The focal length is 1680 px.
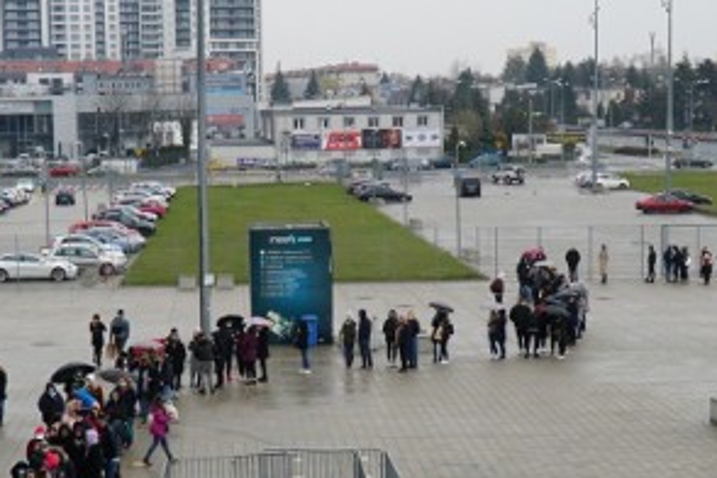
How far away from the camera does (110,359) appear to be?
3283cm

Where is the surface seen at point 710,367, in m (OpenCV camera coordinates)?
(6.46, 2.36, 31.09)

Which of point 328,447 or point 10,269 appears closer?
point 328,447

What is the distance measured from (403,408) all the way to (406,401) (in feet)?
2.34

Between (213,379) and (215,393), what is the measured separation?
2.63 feet

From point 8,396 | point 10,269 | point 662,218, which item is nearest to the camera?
point 8,396

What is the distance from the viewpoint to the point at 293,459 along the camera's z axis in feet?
72.0

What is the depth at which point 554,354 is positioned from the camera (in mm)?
32948

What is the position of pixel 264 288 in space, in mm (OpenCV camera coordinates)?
(-1893, 1008, 33814)

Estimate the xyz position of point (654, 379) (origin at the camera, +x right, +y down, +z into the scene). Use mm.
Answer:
(5215, 2476, 29776)

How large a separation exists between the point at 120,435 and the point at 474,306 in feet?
62.0

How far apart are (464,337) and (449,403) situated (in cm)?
792

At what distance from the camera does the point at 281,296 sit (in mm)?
33947

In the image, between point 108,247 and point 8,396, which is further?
point 108,247

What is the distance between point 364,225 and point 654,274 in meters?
19.4

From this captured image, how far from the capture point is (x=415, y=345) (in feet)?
101

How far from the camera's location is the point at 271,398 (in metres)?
28.5

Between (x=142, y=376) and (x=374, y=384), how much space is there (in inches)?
205

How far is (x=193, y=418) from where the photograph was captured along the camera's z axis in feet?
87.8

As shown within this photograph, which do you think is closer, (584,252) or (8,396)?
(8,396)

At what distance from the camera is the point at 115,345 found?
31.5m

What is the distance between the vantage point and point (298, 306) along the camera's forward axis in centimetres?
3402

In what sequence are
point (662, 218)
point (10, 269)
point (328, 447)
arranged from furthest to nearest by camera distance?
point (662, 218), point (10, 269), point (328, 447)
